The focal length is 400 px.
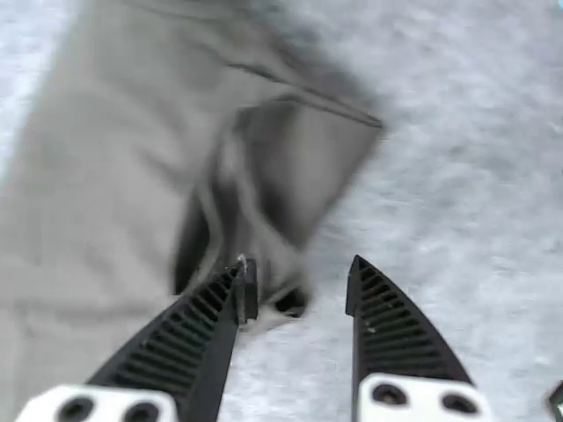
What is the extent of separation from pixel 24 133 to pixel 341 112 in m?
0.16

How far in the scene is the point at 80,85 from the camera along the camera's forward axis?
20.2 centimetres

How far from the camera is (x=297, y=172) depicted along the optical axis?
0.20 m

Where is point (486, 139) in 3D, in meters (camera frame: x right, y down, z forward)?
(0.100, -0.032, 0.187)

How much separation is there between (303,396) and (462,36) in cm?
19.7

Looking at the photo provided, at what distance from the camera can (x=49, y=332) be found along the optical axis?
0.23m

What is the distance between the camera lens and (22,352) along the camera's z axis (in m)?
0.23

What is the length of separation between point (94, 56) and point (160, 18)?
3.9 centimetres

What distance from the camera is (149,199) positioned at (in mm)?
204

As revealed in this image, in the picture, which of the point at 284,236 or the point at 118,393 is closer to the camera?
the point at 118,393

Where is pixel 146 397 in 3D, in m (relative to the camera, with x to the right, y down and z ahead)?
(-0.023, 0.035, 0.074)

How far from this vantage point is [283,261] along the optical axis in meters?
0.20

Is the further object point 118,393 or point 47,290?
point 47,290

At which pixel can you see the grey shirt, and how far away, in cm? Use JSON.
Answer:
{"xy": [114, 175], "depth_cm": 20.8}

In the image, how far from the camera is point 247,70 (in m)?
0.19

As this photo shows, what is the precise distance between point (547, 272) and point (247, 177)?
0.15m

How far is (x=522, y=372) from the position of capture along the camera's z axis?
20.6 cm
